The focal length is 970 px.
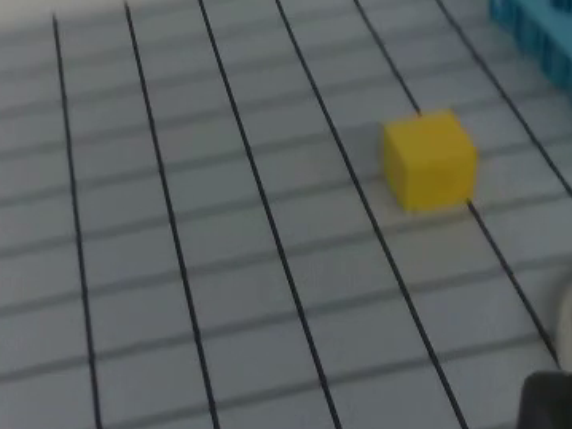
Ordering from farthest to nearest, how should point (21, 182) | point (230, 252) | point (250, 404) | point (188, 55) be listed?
point (188, 55) → point (21, 182) → point (230, 252) → point (250, 404)

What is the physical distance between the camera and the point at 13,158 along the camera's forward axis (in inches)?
22.73

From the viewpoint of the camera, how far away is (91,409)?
438 mm

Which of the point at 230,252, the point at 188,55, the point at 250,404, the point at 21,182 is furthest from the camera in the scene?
the point at 188,55

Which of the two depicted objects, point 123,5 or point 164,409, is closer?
point 164,409

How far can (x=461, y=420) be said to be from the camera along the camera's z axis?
42.2cm

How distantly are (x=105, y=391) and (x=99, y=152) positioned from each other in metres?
0.181

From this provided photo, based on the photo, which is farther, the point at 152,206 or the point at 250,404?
the point at 152,206

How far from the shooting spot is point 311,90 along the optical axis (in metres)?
0.608

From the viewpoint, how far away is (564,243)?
49.6cm

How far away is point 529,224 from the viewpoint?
509 mm

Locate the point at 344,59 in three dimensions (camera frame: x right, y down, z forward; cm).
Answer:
(3.8, -10.0, 63.0)

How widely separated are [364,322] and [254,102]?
191mm

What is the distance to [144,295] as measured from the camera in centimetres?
48.7

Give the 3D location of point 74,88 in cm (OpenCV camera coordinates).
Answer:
(-13.9, -8.3, 62.7)

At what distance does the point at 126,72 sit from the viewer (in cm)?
63.7

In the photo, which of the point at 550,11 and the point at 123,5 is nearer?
the point at 550,11

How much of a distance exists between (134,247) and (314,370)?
12.7 cm

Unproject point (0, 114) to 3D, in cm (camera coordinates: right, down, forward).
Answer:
(-18.3, -6.5, 61.3)

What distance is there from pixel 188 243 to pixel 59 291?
0.072m

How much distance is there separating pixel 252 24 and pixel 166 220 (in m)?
0.199

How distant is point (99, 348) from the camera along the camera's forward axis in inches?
18.24

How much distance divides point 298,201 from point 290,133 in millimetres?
62
